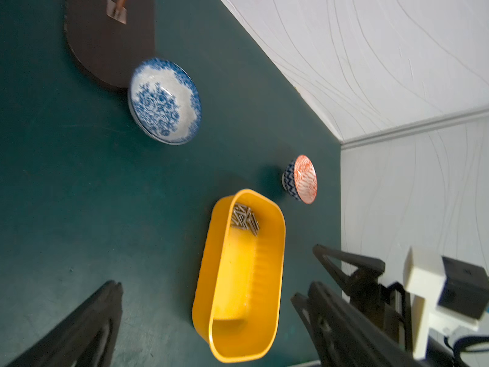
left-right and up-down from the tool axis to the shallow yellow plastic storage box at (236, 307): 3.8 cm right; 29.2 cm down.
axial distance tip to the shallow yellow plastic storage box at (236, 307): 18.0 cm.
